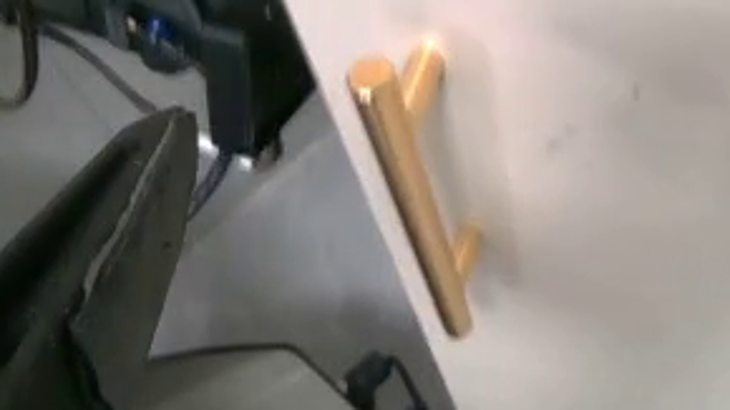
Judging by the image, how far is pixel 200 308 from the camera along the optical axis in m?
0.977

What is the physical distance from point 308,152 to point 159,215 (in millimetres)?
936

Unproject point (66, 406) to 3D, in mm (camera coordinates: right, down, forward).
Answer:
(-31, 21, 91)

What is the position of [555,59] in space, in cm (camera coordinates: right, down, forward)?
(4.8, -3.7, 20.3)

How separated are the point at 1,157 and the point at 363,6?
0.659 m

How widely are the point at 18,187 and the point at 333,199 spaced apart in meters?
0.342

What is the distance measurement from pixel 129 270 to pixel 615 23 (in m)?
0.128

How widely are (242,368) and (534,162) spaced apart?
49.5 centimetres

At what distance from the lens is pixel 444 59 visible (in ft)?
0.732

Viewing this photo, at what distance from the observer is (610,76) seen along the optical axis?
0.653ft

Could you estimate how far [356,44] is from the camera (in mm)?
236

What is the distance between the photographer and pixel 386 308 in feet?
3.014

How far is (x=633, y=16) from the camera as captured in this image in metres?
0.180

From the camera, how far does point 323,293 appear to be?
948mm

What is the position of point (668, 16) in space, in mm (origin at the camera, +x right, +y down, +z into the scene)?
(67, -42, 175)

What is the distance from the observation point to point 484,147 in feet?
0.812

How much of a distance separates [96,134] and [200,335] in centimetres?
25.8

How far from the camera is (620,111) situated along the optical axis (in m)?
0.207
